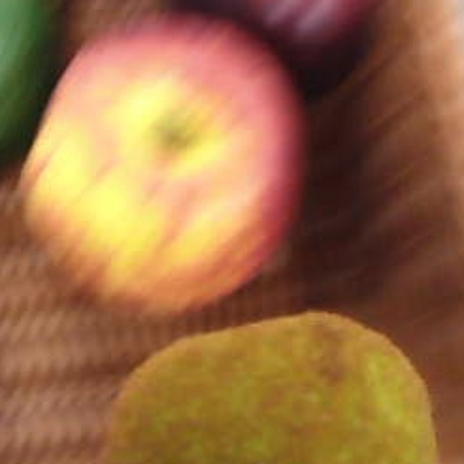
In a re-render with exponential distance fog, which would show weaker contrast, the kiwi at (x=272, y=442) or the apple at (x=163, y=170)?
the apple
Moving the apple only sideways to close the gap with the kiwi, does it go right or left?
right
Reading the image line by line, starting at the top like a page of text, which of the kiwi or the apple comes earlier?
the apple
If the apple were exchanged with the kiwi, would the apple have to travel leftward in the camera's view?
no
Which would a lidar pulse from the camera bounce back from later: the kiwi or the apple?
the apple
